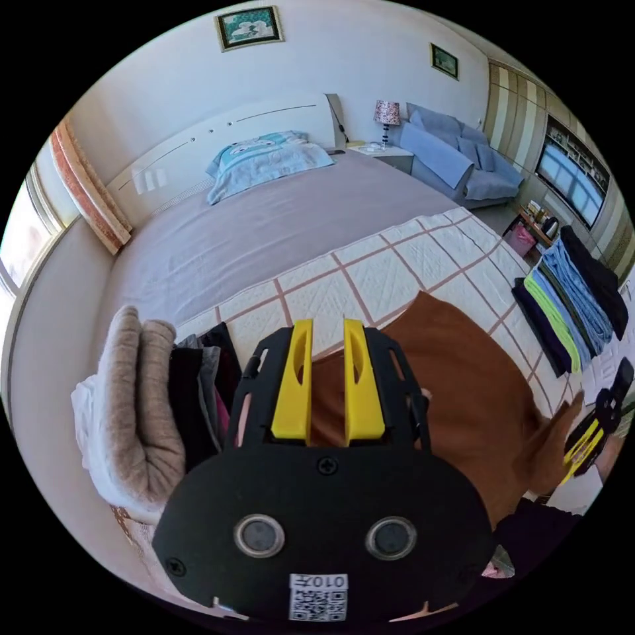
| range offset the surface at [342, 203] behind the surface at [261, 326] | 23.6 cm |
| direct distance the surface at [420, 372]–the surface at [261, 326] | 39.0 cm |
| the surface at [342, 203] → the surface at [456, 292] length | 57.6 cm |
